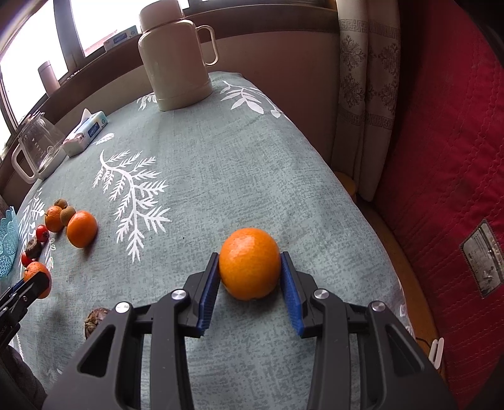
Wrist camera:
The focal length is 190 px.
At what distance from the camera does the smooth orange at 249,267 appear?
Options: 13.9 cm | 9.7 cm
9.7 cm
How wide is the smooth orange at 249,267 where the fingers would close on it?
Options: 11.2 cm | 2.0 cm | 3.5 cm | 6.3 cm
3.5 cm
